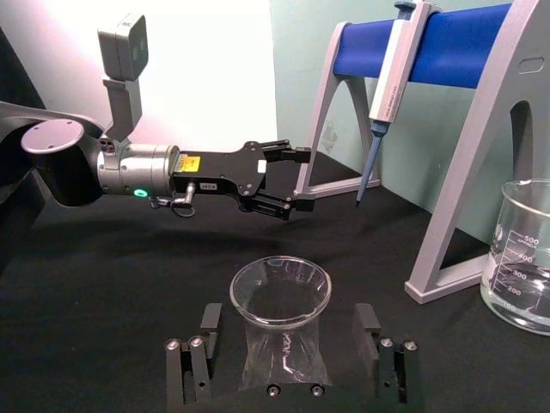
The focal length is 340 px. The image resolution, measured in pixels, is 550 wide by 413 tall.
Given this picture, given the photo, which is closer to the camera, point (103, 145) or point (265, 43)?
point (103, 145)

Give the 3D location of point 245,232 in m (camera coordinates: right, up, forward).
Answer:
(-0.040, -0.038, 0.487)

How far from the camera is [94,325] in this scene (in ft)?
1.102

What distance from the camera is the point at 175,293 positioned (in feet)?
1.227

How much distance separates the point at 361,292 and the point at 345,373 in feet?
0.344

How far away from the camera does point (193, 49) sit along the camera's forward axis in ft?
3.037

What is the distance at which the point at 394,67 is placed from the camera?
35.5 cm

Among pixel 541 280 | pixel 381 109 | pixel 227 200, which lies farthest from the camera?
pixel 227 200

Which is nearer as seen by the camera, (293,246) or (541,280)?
(541,280)

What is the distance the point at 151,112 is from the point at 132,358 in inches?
31.70

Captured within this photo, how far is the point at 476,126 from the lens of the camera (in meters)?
0.287

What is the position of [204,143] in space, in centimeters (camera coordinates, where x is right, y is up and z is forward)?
(-21.2, 19.5, 104.2)

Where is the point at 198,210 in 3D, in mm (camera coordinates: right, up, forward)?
(-125, -6, 564)

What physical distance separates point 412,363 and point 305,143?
81.4cm

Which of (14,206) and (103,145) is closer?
(103,145)

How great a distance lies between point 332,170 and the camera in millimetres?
710

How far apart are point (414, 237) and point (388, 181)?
17.2cm

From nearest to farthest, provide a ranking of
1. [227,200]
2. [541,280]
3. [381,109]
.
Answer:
[541,280], [381,109], [227,200]

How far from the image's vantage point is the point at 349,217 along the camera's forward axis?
0.519 meters

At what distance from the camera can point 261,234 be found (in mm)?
483

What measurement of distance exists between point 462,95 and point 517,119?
0.143 meters

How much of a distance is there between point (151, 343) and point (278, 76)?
2.816 ft

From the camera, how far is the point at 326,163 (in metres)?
0.750
